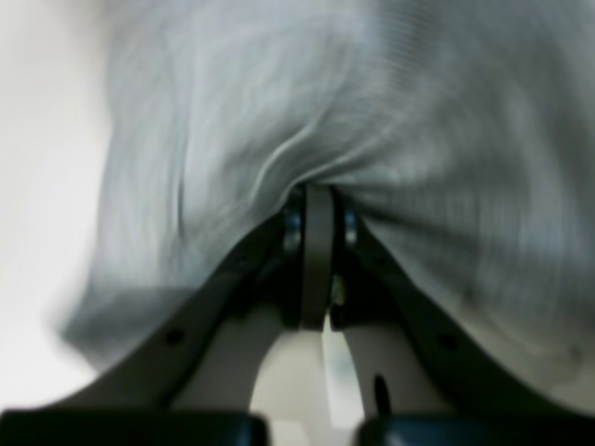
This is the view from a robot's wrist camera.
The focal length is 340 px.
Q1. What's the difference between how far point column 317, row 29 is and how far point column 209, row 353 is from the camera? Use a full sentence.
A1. The distance from the camera to point column 317, row 29 minus the distance to point column 209, row 353 comes out to 6.0 centimetres.

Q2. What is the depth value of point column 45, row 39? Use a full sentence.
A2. Point column 45, row 39 has a depth from the camera of 12.0 centimetres.

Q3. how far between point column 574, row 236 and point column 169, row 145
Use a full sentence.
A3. Point column 574, row 236 and point column 169, row 145 sit about 16.4 centimetres from each other.

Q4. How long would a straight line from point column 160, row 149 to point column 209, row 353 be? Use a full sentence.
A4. The real-world distance between point column 160, row 149 and point column 209, row 353 is approximately 8.9 centimetres.

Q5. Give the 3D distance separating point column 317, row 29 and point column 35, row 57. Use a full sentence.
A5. In the real scene, point column 317, row 29 and point column 35, row 57 are separated by 9.8 centimetres, point to point.

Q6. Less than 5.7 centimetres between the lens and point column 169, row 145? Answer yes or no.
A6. No

